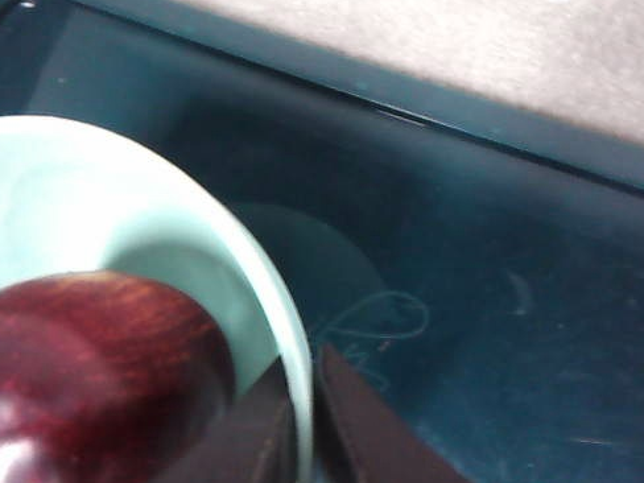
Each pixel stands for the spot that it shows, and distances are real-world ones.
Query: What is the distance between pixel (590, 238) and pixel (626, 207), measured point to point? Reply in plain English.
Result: The straight-line distance between pixel (590, 238) and pixel (626, 207) is 1.1 cm.
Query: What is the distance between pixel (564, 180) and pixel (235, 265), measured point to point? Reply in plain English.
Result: The straight-line distance between pixel (564, 180) and pixel (235, 265) is 8.7 cm.
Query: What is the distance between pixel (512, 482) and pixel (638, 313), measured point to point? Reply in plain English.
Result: The straight-line distance between pixel (512, 482) and pixel (638, 313) is 5.2 cm.
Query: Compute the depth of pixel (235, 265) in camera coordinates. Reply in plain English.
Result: Pixel (235, 265) appears at a camera distance of 13.8 cm.
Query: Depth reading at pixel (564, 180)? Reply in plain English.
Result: Along the camera's viewing axis, pixel (564, 180) is 15.5 cm out.
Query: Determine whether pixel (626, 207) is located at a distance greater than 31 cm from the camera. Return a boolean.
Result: False
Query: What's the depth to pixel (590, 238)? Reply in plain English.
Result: Measured from the camera, pixel (590, 238) is 15.3 cm away.
